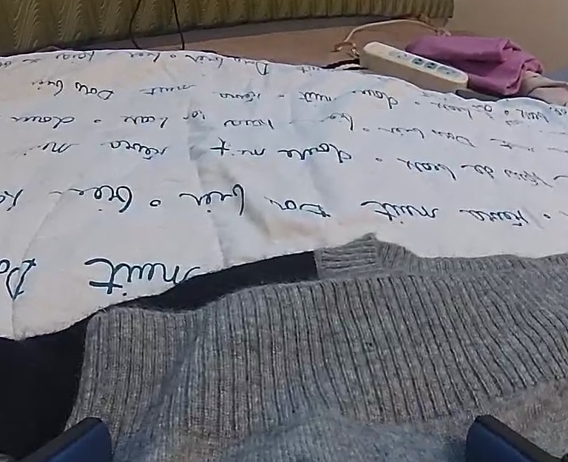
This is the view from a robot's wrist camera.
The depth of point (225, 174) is 0.31 metres.
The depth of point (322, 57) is 0.95 metres.
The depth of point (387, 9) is 1.55 metres.
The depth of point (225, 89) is 0.45 metres.
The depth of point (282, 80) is 0.48 metres.
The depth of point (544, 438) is 0.14 metres.
